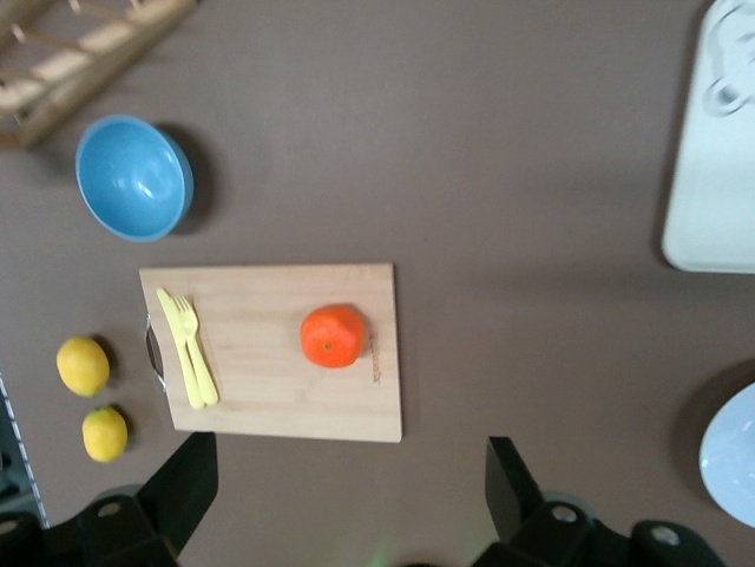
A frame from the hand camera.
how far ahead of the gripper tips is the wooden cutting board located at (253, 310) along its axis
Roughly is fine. The wooden cutting board: 415 mm.
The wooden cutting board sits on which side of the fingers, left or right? Left for the wooden cutting board.
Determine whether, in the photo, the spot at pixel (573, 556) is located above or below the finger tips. The spot at pixel (573, 556) appears below the finger tips in the photo.
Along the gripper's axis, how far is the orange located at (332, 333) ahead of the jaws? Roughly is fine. 341 mm along the approach axis.
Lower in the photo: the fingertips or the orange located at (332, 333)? In the photo, the fingertips appear lower than the orange located at (332, 333).
